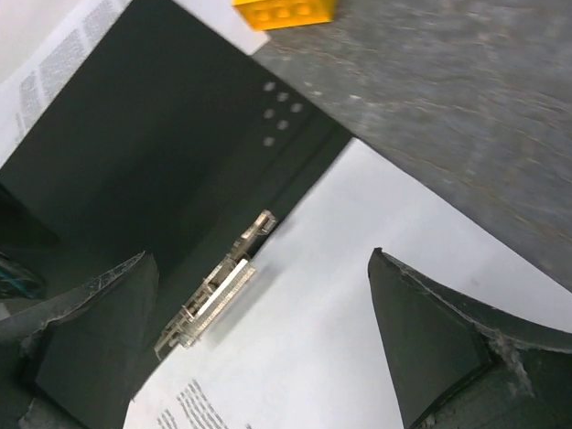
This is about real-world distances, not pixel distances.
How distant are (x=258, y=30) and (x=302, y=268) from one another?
18.3 cm

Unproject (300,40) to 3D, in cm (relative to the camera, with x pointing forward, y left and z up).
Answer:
(28.2, -1.0, 12.4)

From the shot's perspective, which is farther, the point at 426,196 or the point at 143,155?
the point at 143,155

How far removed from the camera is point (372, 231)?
9.18 inches

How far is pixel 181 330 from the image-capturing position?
0.271 metres

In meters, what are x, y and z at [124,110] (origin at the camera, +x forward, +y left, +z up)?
(0.341, 0.142, 0.092)

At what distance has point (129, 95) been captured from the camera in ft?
1.121

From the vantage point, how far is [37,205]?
36.5 centimetres

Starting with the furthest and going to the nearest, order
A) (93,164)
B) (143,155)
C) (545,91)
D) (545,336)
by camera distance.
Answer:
(93,164)
(143,155)
(545,91)
(545,336)

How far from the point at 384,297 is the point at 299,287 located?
115mm

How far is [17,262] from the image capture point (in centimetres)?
22.2

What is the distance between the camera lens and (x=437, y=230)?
21.9 centimetres

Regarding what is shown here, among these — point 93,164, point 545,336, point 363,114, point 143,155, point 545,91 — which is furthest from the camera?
point 93,164

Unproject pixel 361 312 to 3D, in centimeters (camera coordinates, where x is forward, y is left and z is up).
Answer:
(22.6, -4.2, -5.5)

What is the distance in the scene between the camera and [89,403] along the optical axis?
89 mm

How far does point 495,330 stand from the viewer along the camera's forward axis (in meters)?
0.077

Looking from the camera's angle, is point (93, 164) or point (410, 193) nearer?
point (410, 193)

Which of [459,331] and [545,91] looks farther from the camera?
[545,91]

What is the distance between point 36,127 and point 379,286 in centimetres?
39.9

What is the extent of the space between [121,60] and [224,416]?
31.2 centimetres

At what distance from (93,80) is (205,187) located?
0.598 feet

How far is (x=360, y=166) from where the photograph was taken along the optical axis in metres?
0.244

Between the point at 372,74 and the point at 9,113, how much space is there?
0.393 m
